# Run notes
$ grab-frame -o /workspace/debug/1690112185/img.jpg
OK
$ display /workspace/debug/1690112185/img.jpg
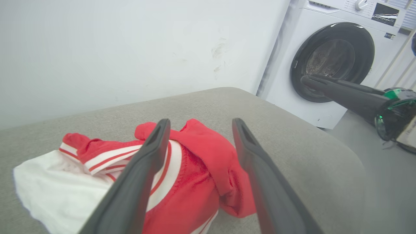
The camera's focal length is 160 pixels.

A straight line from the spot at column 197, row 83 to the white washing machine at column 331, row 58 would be 69.5 cm long.
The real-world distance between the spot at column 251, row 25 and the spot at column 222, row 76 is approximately 25.8 cm.
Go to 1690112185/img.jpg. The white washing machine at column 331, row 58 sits 78.9 cm from the camera.
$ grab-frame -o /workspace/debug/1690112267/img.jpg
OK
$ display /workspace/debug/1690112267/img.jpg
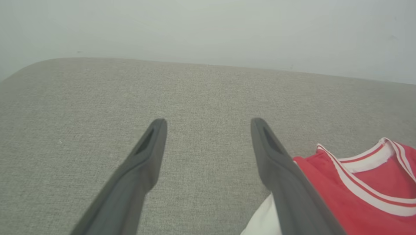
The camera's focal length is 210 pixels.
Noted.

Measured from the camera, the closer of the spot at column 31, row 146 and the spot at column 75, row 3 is the spot at column 31, row 146.
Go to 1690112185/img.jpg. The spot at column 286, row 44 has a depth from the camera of 72.5 cm.
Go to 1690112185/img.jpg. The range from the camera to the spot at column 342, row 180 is 31.6 cm.
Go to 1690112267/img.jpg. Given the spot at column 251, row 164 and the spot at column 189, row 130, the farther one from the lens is the spot at column 189, row 130.
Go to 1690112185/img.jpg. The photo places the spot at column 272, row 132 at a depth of 40.3 cm.
